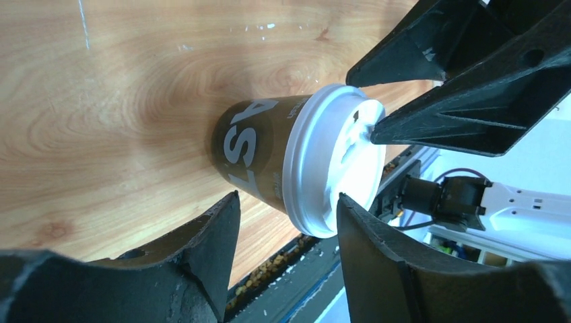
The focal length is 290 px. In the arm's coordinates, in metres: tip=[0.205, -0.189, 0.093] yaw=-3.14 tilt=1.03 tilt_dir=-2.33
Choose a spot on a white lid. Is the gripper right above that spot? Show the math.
White lid: at (336, 167)
Spot straight below the gripper: (288, 198)
Error right in the image: about 0.015 m
Error up in the image: about 0.016 m
Image right, in the arm's axes = (cos(yaw), sin(yaw)) = (cos(-3.14), sin(-3.14)) = (-1.000, -0.002)
Image up, in the arm's axes = (-sin(yaw), cos(yaw)) = (0.002, -1.000)
Move = error right * image right + error up * image up = 0.015 * (-1.000, -0.002) + 0.016 * (0.002, -1.000) = (-0.015, -0.016) m
Target = tip + move = (0.205, -0.189) + (-0.015, -0.016) = (0.190, -0.205) m
Length of the move = sqrt((-0.015)^2 + (-0.016)^2) = 0.022 m
Lined up (within 0.02 m)? 0.022 >= 0.02, so no
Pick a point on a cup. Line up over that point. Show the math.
Cup: at (296, 154)
Spot straight below the gripper: (288, 198)
Error right in the image: about -0.001 m
Error up in the image: about 0.023 m
Image right, in the arm's axes = (cos(yaw), sin(yaw)) = (cos(-3.14), sin(-3.14)) = (-1.000, -0.002)
Image up, in the arm's axes = (-sin(yaw), cos(yaw)) = (0.002, -1.000)
Move = error right * image right + error up * image up = -0.001 * (-1.000, -0.002) + 0.023 * (0.002, -1.000) = (0.001, -0.023) m
Target = tip + move = (0.205, -0.189) + (0.001, -0.023) = (0.206, -0.212) m
Length of the move = sqrt(0.001^2 + (-0.023)^2) = 0.023 m
Lined up before moving (within 0.02 m)? 0.023 >= 0.02, so no
